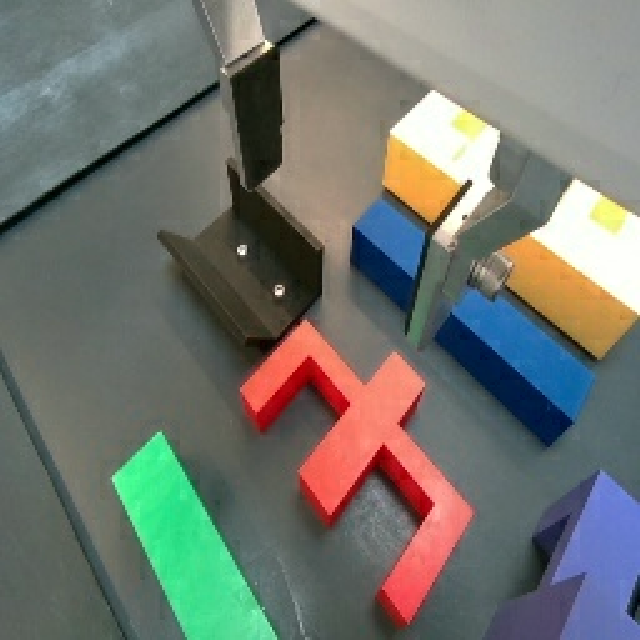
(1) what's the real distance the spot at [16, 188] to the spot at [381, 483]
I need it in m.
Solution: about 0.424 m
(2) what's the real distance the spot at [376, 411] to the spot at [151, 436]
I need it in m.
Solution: about 0.173 m
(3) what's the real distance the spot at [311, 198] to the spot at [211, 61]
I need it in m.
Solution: about 0.224 m
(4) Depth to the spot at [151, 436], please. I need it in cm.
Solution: about 30.0 cm
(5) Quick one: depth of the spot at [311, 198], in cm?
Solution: about 40.9 cm
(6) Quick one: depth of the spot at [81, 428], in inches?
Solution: about 11.9 in
